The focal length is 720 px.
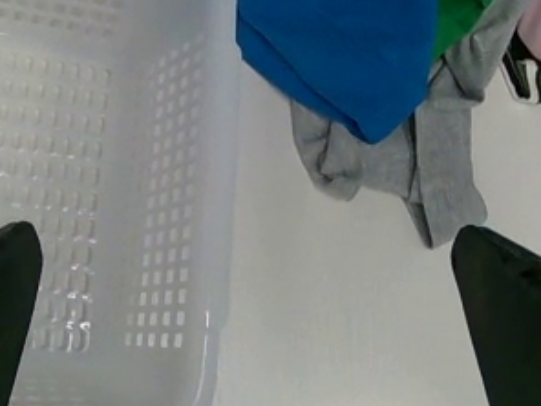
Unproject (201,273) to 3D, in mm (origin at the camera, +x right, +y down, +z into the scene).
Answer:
(-32, 33, 339)

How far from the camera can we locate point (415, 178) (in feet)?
1.625

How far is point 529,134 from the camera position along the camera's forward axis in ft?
1.846

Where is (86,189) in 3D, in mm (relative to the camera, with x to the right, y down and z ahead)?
(-109, -9, 424)

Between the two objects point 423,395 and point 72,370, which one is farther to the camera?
point 423,395

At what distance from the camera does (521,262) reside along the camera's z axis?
11.9 cm

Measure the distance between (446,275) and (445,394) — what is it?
80mm

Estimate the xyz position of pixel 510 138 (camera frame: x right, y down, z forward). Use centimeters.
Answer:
(18.7, -5.1, 55.5)

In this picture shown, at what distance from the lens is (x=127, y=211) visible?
408mm

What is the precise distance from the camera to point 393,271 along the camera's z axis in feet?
1.622

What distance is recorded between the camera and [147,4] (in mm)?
386

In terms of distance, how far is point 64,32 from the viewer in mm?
420

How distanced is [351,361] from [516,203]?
0.183 m

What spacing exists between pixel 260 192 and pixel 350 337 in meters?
0.111

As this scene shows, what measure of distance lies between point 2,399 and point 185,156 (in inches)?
9.50

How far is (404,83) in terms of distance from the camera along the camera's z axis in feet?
1.557

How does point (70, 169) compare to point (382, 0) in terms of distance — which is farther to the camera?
point (382, 0)

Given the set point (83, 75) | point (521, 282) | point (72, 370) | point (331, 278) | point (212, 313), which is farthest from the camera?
point (331, 278)

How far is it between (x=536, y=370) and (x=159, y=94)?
12.38 inches

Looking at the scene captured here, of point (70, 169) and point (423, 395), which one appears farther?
point (423, 395)

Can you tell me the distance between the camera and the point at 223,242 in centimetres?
34.6

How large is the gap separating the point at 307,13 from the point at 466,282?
13.60 inches

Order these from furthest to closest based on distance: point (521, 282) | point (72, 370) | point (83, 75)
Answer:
1. point (83, 75)
2. point (72, 370)
3. point (521, 282)
